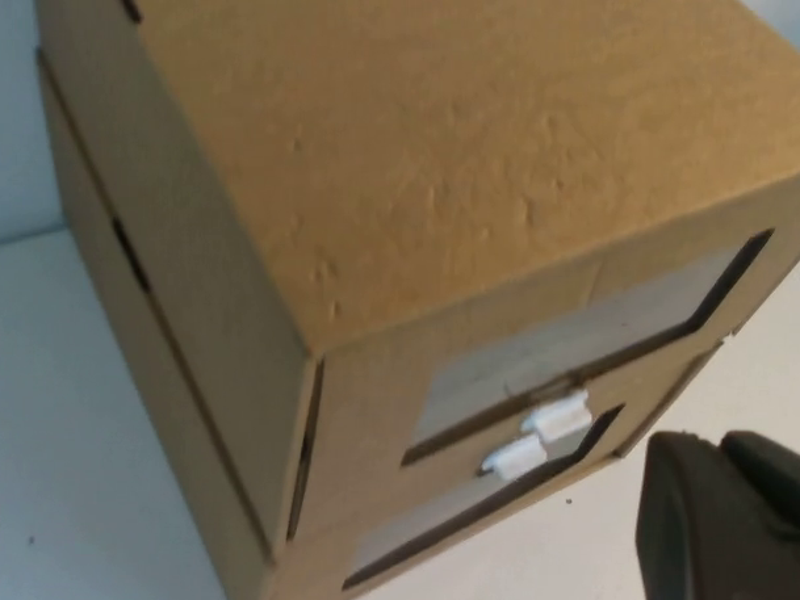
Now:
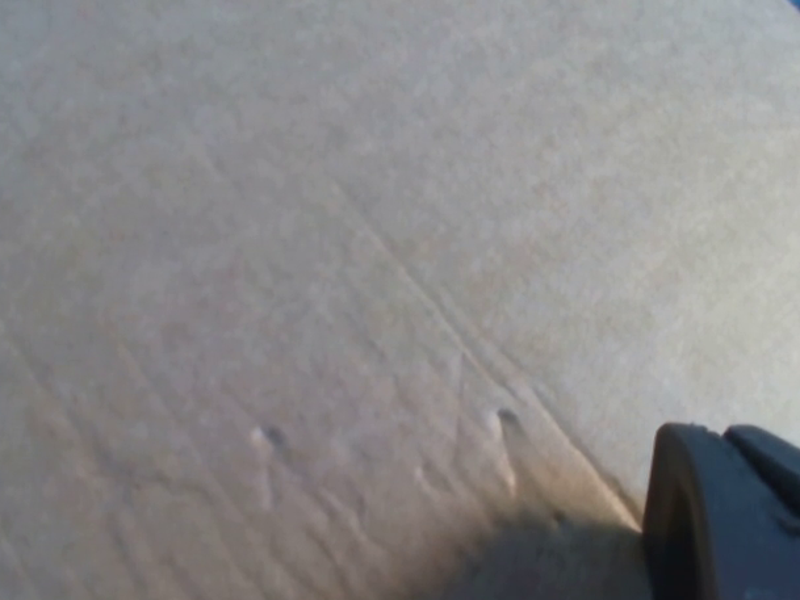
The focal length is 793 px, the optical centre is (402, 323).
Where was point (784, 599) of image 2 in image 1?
on the gripper
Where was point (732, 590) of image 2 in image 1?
on the gripper
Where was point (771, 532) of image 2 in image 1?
on the gripper
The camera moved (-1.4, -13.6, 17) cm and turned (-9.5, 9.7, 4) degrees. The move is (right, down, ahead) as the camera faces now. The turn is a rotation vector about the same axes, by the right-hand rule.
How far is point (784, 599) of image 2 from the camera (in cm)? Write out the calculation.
Same point in image 1: it moves with the camera, so can't triangulate
Estimated depth ~ 7.4 cm
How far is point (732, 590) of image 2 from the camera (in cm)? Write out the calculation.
Same point in image 1: it moves with the camera, so can't triangulate
Estimated depth ~ 7.6 cm
